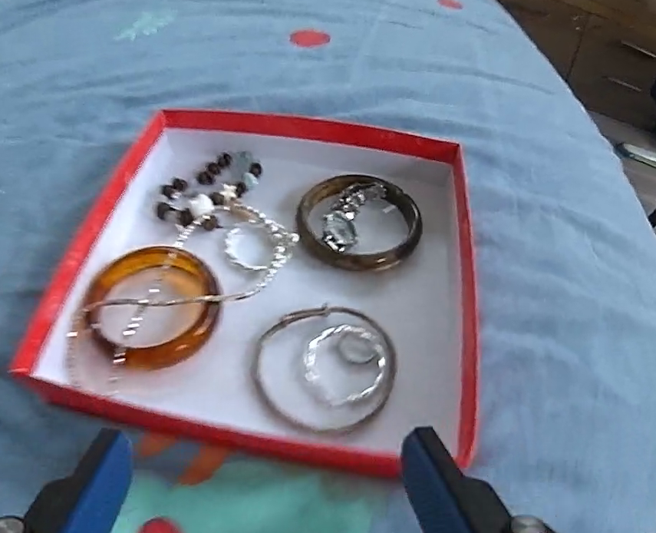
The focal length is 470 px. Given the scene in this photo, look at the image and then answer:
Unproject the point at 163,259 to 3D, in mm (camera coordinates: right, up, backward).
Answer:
(-94, 5, -257)

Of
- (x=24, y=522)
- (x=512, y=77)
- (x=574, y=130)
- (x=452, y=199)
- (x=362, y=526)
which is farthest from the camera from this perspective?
(x=512, y=77)

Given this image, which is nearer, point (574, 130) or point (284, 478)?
point (284, 478)

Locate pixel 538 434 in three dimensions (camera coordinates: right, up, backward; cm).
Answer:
(10.7, -8.0, -20.7)

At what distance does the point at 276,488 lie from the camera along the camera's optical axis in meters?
0.18

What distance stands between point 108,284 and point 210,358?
7.6 cm

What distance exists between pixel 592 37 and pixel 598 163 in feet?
4.35

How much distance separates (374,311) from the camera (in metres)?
0.25

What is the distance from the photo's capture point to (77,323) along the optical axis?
0.22 m

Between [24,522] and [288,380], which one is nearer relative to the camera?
[24,522]

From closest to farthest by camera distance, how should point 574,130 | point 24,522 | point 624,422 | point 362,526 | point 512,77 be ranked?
point 24,522 → point 362,526 → point 624,422 → point 574,130 → point 512,77

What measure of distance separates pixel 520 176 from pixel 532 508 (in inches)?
9.48

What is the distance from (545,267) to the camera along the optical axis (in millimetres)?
278

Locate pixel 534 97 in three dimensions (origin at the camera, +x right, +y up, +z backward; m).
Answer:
(0.222, 0.181, -0.445)

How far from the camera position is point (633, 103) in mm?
1434

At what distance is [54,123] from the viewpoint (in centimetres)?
34.7

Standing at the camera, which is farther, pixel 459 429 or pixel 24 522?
pixel 459 429

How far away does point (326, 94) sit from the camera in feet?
1.26

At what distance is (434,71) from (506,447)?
0.36 m

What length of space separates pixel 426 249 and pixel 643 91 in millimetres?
1717

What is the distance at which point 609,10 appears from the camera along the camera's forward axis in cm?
120.8

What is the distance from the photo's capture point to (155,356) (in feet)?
0.71

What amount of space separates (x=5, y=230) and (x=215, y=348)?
0.569 ft
